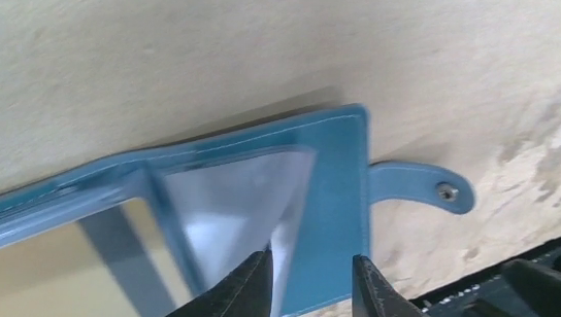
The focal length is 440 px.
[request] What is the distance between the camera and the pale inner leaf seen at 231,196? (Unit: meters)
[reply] Approximately 0.161 m.
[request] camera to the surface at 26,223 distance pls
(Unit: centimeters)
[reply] Estimated at 13.1 cm.
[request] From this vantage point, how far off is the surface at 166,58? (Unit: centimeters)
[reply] 13.4 cm.
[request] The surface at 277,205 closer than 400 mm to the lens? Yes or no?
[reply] yes
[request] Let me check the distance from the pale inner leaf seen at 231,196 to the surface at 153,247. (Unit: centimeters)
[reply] I get 3.5 cm.
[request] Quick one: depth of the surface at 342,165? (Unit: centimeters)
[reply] It's about 17.2 cm away.
